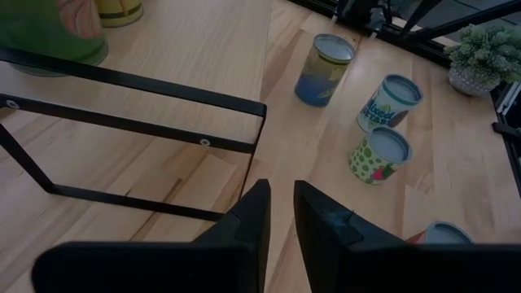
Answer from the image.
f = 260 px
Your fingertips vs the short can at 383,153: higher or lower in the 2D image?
lower

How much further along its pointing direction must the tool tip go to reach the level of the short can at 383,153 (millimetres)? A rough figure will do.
233 mm

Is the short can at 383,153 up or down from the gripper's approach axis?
down

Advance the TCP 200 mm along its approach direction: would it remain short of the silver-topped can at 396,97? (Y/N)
Y

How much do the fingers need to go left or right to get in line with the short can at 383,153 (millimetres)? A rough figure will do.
right: 151 mm

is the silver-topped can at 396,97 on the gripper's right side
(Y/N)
Y

